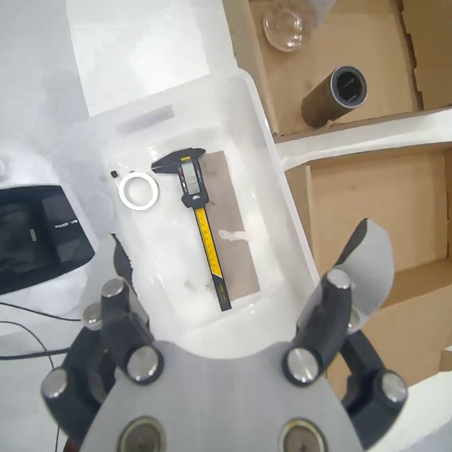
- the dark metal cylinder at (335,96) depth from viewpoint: 9.1 inches
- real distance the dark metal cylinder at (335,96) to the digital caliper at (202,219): 8.5 inches
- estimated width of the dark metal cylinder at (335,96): 2.0 inches
